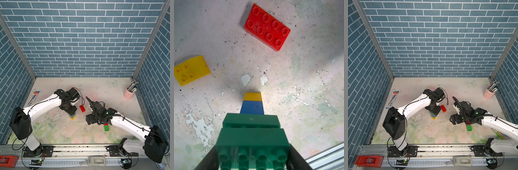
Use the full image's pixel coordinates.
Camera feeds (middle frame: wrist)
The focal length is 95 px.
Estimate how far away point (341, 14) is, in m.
0.148
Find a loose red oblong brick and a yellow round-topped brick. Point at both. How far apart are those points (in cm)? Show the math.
Loose red oblong brick: pixel (267, 27), depth ≈ 14.1 cm
Yellow round-topped brick: pixel (190, 70), depth ≈ 16.1 cm
Gap across the image ≈ 13.8 cm
Depth gap = 16.1 − 14.1 = 2.0 cm
Total distance = √(gap across the image² + depth gap²) = √(13.8² + 2.0²) = 13.9 cm
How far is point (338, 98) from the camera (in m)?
0.193
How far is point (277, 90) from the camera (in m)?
0.189
